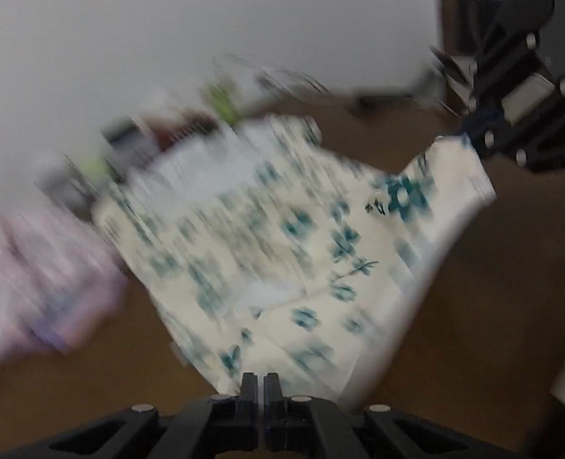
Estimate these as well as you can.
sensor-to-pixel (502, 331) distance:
204 mm
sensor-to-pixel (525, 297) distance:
218 mm
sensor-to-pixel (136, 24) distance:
636 mm
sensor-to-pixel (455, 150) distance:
182 mm
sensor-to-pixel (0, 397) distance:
270 mm
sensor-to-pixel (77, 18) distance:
557 mm
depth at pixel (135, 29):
641 mm
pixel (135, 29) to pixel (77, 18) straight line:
131 mm
